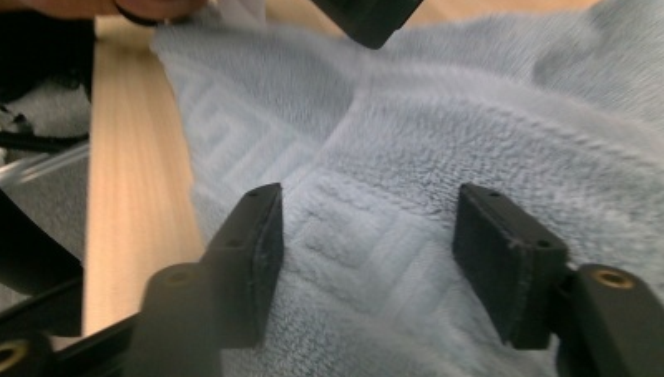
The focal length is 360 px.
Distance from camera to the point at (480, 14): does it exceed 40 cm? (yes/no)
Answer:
no
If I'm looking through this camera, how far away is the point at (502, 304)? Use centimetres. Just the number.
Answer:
7.9
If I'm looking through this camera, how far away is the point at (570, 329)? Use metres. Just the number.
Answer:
0.067
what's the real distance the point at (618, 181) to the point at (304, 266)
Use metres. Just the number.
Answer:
0.117
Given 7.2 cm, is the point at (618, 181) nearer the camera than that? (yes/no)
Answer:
no
